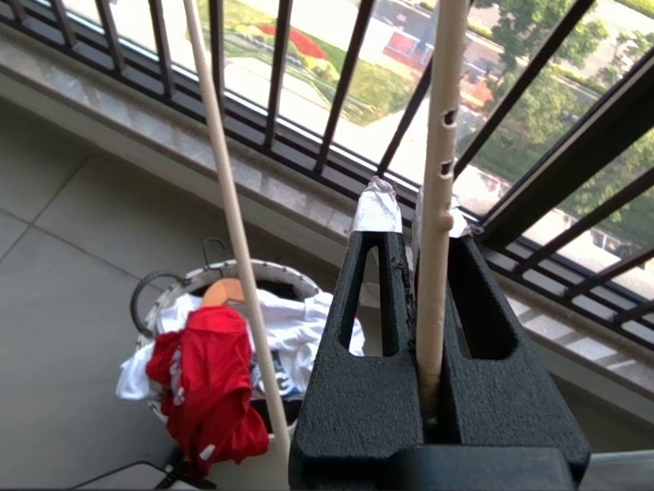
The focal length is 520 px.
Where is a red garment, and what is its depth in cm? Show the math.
Position in the image: (200, 358)
Edges: (187, 324), (239, 462)
Size in the image = sqrt((239 - 187)^2 + (462 - 324)^2) = 147 px
Actual size: about 25.7 cm
Depth = focal length * actual size / size in the image = 520 * 25.7 / 147 = 90.9 cm
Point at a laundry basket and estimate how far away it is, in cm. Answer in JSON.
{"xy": [270, 271], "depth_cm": 104.5}
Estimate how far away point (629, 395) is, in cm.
124.3
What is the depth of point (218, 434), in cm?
86.3
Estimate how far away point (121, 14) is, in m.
1.04
